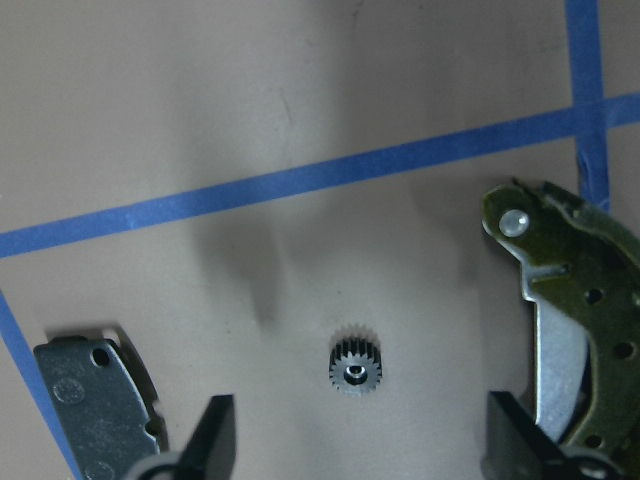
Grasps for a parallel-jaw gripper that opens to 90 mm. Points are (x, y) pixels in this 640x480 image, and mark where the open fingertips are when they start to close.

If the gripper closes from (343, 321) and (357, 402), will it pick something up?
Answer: Yes

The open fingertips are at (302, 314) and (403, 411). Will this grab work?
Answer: Yes

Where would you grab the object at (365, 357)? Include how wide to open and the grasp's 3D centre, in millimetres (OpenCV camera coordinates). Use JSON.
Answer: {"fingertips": [[304, 363], [409, 362]], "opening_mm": 44, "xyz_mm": [14, 51, 194]}

